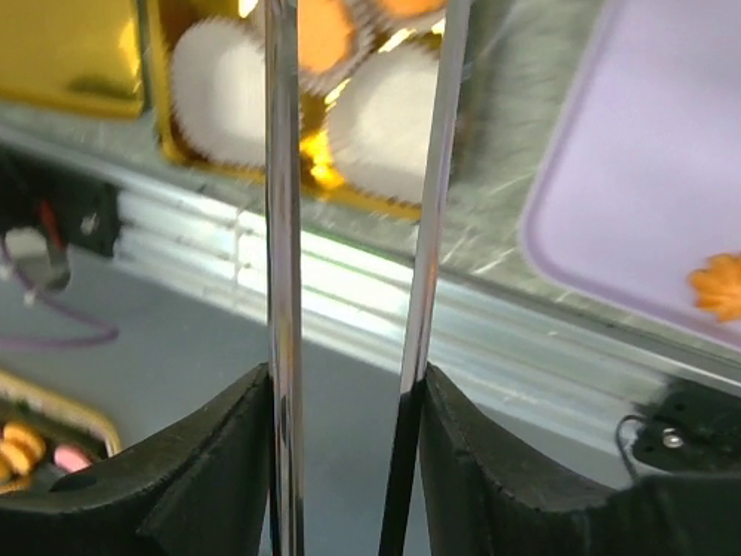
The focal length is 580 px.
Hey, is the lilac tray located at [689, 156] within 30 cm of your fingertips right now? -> Yes
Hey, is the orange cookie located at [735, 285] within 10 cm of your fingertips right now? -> No
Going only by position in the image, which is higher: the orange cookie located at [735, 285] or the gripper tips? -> The orange cookie located at [735, 285]
